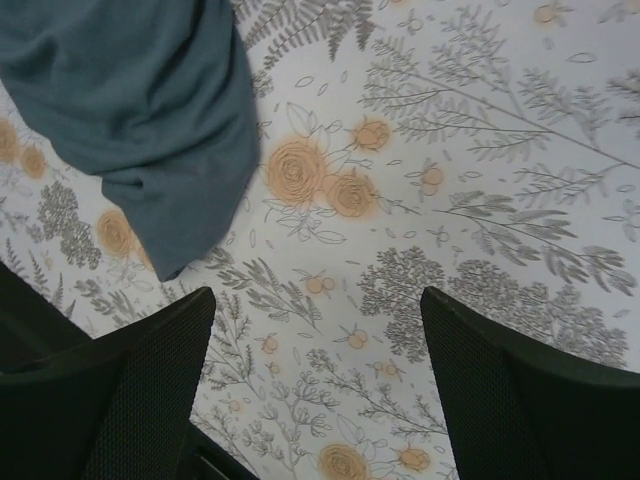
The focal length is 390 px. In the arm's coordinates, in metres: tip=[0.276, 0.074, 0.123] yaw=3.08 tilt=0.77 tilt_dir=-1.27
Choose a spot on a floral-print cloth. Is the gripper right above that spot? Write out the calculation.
Floral-print cloth: pixel (452, 140)
Going straight down, the gripper lands at: (376, 247)
Gap right in the image: about 0.043 m
Gap up in the image: about 0.065 m
Image right, in the arm's axes = (cos(yaw), sin(yaw)) = (cos(3.08), sin(3.08)) = (-0.998, 0.062)
Image up, in the arm's axes = (-sin(yaw), cos(yaw)) = (-0.062, -0.998)
Move = gap right * image right + gap up * image up = 0.043 * (-0.998, 0.062) + 0.065 * (-0.062, -0.998) = (-0.047, -0.062) m
Goal = tip + move = (0.276, 0.074) + (-0.047, -0.062) = (0.229, 0.012) m
Length of the move = sqrt((-0.047)^2 + (-0.062)^2) = 0.078 m
Lined up (within 0.02 m)? 0.078 >= 0.02, so no
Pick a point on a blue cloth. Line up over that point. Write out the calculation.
Blue cloth: pixel (136, 87)
Going straight down, the gripper lands at: (376, 247)
Gap right in the image: about -0.141 m
Gap up in the image: about 0.099 m
Image right, in the arm's axes = (cos(yaw), sin(yaw)) = (cos(3.08), sin(3.08)) = (-0.998, 0.062)
Image up, in the arm's axes = (-sin(yaw), cos(yaw)) = (-0.062, -0.998)
Move = gap right * image right + gap up * image up = -0.141 * (-0.998, 0.062) + 0.099 * (-0.062, -0.998) = (0.135, -0.108) m
Goal = tip + move = (0.276, 0.074) + (0.135, -0.108) = (0.411, -0.034) m
Length of the move = sqrt(0.135^2 + (-0.108)^2) = 0.173 m
Lined up already (within 0.02 m)? 0.173 >= 0.02, so no
